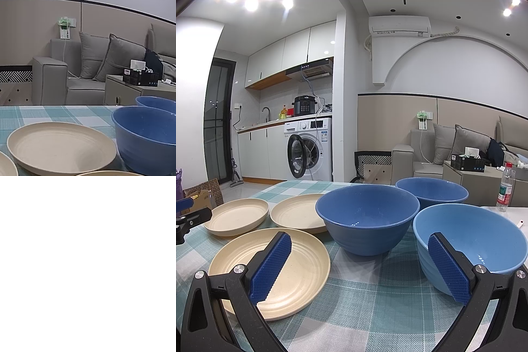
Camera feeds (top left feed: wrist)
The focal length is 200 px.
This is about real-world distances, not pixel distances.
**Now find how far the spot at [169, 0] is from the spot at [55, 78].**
About 2.30 m.

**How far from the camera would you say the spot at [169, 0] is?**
About 2.63 m.

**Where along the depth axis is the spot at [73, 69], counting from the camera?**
About 2.10 m.

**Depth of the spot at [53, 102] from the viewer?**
About 1.47 m.

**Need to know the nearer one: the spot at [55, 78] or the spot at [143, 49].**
The spot at [55, 78].

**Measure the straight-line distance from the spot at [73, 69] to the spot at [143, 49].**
About 0.75 m.

